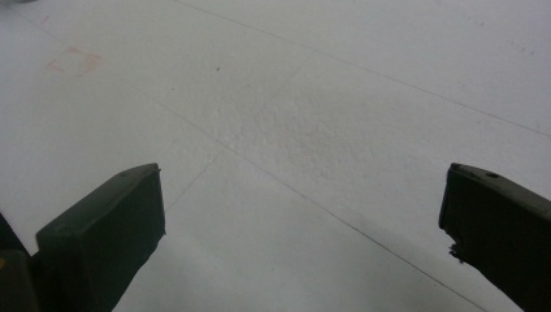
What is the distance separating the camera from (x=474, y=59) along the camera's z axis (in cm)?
18.2

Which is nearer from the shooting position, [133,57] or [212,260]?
[212,260]

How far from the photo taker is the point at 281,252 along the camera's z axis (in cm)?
13.7

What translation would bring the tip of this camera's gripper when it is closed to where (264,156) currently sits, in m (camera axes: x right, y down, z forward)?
(-0.015, -0.006, 0.053)

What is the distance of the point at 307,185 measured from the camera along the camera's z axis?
0.153 meters

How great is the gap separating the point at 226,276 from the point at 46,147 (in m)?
0.157

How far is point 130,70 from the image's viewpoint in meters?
0.219

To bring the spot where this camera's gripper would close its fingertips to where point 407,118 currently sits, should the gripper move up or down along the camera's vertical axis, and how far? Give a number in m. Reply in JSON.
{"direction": "up", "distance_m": 0.028}

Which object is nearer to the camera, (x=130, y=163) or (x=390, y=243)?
(x=390, y=243)

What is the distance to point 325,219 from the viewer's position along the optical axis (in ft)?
0.469

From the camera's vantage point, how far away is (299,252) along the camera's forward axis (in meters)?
0.136

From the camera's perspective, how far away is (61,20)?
272 mm

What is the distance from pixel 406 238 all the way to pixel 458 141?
0.214 feet

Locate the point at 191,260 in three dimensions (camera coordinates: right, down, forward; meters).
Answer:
(-0.042, 0.053, 0.141)

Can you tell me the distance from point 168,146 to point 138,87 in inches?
2.51

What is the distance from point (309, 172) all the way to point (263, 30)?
12.9cm

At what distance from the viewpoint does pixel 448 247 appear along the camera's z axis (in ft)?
0.425

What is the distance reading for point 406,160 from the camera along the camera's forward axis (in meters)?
0.154

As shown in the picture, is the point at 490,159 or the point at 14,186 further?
the point at 14,186

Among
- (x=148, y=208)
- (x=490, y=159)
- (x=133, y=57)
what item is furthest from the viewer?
(x=133, y=57)

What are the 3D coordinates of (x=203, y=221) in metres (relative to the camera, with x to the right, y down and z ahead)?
(-0.038, 0.035, 0.150)

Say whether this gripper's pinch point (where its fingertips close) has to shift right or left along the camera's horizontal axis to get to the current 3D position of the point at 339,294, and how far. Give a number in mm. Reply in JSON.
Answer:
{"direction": "right", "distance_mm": 20}

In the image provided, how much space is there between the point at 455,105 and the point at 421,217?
0.076m

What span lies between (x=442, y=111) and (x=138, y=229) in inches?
6.68

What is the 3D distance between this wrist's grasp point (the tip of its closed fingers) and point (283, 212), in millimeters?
42

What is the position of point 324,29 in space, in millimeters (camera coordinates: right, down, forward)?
(37, -96, 214)

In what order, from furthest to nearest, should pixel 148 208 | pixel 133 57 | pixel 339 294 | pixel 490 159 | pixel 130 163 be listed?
1. pixel 133 57
2. pixel 130 163
3. pixel 490 159
4. pixel 339 294
5. pixel 148 208
